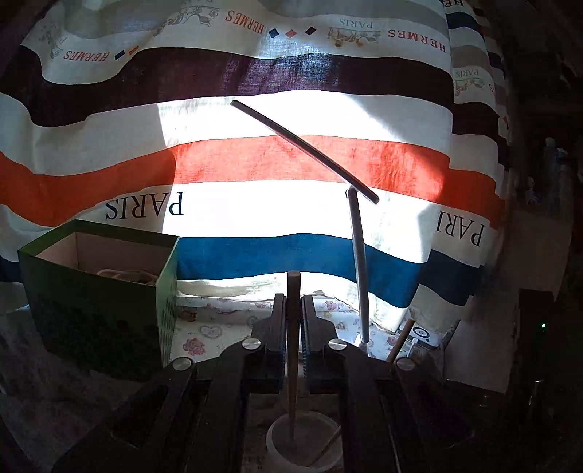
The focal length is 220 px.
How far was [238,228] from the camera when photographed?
30.5 cm

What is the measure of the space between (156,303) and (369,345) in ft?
1.137

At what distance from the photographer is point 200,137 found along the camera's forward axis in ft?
0.865

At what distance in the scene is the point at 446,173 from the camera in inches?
8.85

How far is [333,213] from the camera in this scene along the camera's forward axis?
0.310 metres

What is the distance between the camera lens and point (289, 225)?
1.030 feet

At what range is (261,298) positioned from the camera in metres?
0.335

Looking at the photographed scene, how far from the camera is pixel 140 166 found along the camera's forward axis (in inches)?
8.52

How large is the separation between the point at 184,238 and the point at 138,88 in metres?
0.213

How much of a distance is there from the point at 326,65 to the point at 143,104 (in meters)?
0.237

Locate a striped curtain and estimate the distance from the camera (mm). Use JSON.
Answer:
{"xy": [292, 164], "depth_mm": 283}

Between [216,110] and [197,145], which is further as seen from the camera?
[197,145]

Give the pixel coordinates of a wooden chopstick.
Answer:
(292, 349)

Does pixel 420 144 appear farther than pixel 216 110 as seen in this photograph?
No

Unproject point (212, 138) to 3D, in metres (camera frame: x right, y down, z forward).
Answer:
(-0.109, -0.146, 0.276)

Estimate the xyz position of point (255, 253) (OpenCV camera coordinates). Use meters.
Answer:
(-0.049, 0.014, 0.316)

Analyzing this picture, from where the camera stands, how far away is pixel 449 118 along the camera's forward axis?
0.203 metres

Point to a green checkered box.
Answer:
(98,298)

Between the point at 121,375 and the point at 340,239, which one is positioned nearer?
the point at 121,375

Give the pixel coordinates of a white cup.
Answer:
[304,446]

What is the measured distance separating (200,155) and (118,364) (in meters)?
0.281
